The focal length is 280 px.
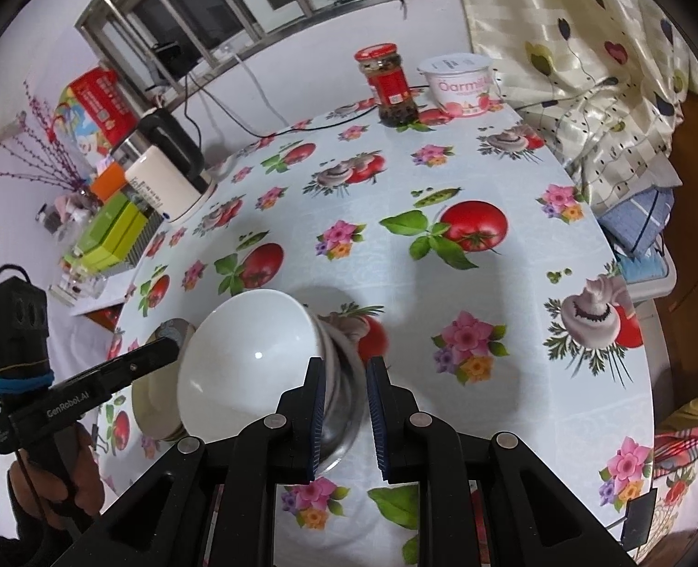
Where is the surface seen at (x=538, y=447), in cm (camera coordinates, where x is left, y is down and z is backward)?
(-12.8, 10.8, -13.5)

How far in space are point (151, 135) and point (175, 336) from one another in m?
0.408

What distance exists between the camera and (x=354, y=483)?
170 millimetres

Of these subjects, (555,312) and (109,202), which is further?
(109,202)

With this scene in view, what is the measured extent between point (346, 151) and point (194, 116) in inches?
22.01

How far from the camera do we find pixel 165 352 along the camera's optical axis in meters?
0.166

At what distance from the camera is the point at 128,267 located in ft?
1.782

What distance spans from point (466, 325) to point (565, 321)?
3.30 inches

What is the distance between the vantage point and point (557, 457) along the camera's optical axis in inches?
4.90

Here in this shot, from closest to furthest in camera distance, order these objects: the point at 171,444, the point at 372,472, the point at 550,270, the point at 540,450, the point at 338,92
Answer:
the point at 540,450 < the point at 372,472 < the point at 550,270 < the point at 171,444 < the point at 338,92

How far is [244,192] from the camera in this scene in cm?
46.8

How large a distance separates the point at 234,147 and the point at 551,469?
935 millimetres

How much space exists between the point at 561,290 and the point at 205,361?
0.277 metres

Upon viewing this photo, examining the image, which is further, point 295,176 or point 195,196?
point 195,196

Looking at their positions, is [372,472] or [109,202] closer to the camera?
[372,472]

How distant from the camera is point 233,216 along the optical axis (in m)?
0.431

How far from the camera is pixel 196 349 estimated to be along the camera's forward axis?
177 millimetres

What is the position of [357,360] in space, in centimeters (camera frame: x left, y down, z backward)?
(-0.6, 5.2, -18.7)

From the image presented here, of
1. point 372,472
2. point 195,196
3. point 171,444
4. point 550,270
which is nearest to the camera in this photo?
point 372,472

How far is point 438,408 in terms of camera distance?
0.179 m

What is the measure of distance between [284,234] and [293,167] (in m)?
0.166

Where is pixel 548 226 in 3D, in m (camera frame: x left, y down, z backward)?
(-0.187, -0.055, -0.216)

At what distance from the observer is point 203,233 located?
0.448 meters
